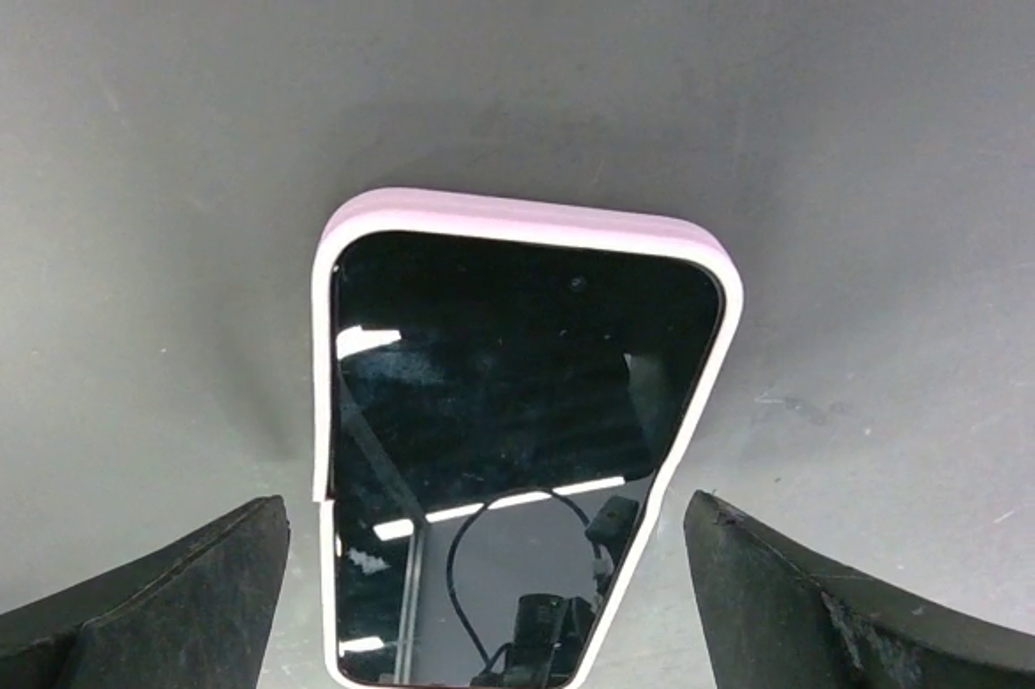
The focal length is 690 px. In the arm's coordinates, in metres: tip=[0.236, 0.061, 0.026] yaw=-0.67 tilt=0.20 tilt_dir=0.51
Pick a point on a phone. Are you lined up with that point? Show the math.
Phone: pixel (513, 458)
Where the gripper would land: (481, 494)
Offset right in the picture ≈ 0.006 m
Offset up in the picture ≈ 0.011 m
Picture right, in the arm's axes = (cos(yaw), sin(yaw)) = (cos(-0.67), sin(-0.67)) = (0.784, -0.621)
Picture up, in the arm's axes = (-sin(yaw), cos(yaw)) = (0.621, 0.784)
Move = offset right * picture right + offset up * picture up = 0.006 * (0.784, -0.621) + 0.011 * (0.621, 0.784) = (0.012, 0.005) m
Target = tip + move = (0.236, 0.061) + (0.012, 0.005) = (0.248, 0.066) m
Distance to move = sqrt(0.012^2 + 0.005^2) = 0.013 m
Lined up (within 0.02 m)? 0.013 < 0.02, so yes
